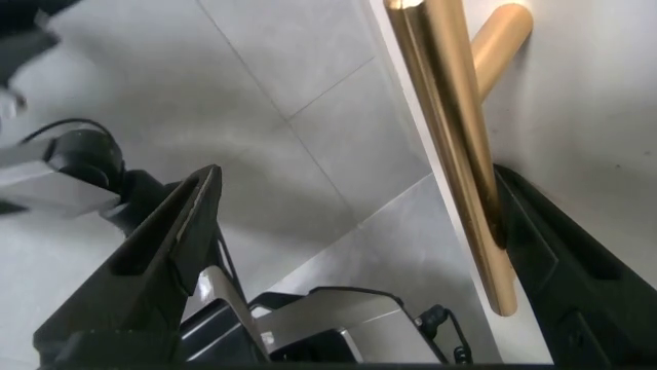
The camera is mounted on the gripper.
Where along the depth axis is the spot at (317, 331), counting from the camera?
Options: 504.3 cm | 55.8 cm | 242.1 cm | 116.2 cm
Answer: 55.8 cm
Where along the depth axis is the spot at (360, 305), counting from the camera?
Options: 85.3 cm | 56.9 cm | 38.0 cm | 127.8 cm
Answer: 56.9 cm
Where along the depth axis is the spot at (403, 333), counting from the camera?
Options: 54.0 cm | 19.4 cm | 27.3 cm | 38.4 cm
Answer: 54.0 cm
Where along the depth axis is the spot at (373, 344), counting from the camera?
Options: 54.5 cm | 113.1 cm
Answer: 54.5 cm
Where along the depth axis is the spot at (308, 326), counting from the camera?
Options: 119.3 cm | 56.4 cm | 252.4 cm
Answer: 56.4 cm
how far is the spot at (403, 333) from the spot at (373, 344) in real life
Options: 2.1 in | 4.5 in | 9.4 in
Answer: 2.1 in
